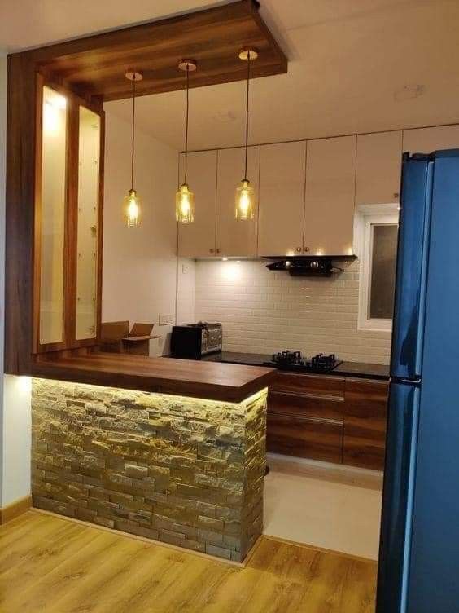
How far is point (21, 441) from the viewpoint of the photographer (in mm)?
2852

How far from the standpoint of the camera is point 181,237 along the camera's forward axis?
176 inches

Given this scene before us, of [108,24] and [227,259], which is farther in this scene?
[227,259]

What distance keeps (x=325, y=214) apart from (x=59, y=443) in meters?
2.73

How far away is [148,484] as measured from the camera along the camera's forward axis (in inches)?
101

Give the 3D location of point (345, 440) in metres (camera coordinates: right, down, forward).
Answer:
(0.95, 1.09, 3.63)

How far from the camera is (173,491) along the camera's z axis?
251 cm

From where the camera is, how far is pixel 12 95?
2.63 m

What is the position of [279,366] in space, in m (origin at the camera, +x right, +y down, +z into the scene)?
(0.44, 0.52, 3.90)

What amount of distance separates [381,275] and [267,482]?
2.11 meters

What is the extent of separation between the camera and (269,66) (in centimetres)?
250

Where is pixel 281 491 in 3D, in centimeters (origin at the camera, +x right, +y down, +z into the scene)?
(39, 138, 332)

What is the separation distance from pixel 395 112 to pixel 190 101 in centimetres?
150

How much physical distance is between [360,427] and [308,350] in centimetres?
94

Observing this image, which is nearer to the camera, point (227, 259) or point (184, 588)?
point (184, 588)

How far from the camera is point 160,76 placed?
8.69 feet

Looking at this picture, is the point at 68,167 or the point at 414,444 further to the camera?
the point at 68,167

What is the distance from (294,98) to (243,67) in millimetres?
699

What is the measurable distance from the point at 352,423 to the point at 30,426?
2.41 metres

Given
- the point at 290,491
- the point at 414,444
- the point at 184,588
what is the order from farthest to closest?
1. the point at 290,491
2. the point at 184,588
3. the point at 414,444

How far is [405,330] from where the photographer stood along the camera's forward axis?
1113mm

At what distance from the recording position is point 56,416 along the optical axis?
9.29ft

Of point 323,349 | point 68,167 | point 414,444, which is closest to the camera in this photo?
point 414,444
